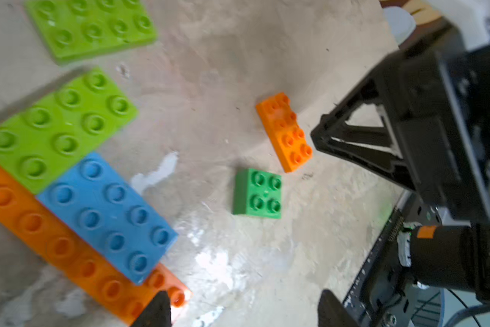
Question: How far left or right of the fingertips is the orange brick at pixel [294, 151]?
Answer: right by 4.3 cm

Question: I'm aiming for the lime green brick at pixel [41, 141]: left or right from here?
Answer: left

Question: Is the blue brick at pixel [89, 197] inside 5.6 cm of the manipulator's finger tips?
Answer: no

Question: Tell me how much farther the gripper must advance to line up with the lime green brick at pixel [41, 141].
Answer: 5.2 cm

